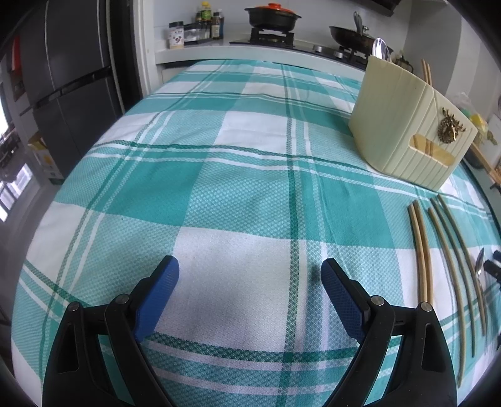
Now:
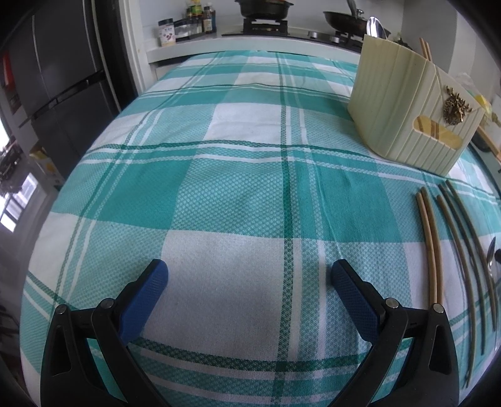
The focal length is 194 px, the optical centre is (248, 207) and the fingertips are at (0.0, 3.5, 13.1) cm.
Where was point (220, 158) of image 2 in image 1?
[231, 163]
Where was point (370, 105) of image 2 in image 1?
[370, 122]
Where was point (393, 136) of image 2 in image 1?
[390, 152]
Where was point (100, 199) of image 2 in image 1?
[110, 193]
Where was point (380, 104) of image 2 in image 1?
[380, 122]
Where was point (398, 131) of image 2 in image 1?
[395, 148]
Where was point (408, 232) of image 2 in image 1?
[400, 240]
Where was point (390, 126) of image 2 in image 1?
[387, 143]
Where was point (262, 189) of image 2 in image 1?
[271, 195]
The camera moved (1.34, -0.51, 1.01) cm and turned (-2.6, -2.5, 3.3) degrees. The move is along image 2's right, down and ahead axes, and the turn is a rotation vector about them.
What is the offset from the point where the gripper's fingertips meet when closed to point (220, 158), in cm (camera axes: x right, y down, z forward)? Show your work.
Same point in image 1: (231, 163)
Lens distortion: small
Without the rotation = (231, 163) rotated by (2.6, 2.5, -3.3) degrees = (237, 155)
Shift in x = 237 - 220 = 17 px
Pixels from centre = 237 - 248 = -11 px
Depth = (focal length * move right - pixels from centre * move ahead) / shift = (194 * 1.34 - (-11) * 1.01) / 17 = (259.96 - (-11.11)) / 17 = 271.07 / 17 = 15.9 cm
Right of the camera ≈ -2.4 cm
Down from the camera ≈ -4.2 cm
From the fingertips = (right, down, depth) - fingertips = (-2.4, -4.2, 15.9) - (0.0, 3.5, 13.1) = (-2.4, -7.7, 2.8) cm
Between the fingers? no
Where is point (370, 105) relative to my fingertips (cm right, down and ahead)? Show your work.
Same point in image 1: (370, 122)
Lens distortion: too large to triangulate
Depth by eye ≈ 16.3 cm
Right of the camera ≈ 13.7 cm
Down from the camera ≈ -11.5 cm
From the fingertips = (right, down, depth) - fingertips = (13.7, -11.5, 16.3) - (0.0, 3.5, 13.1) = (13.7, -15.0, 3.2) cm
Between the fingers? no
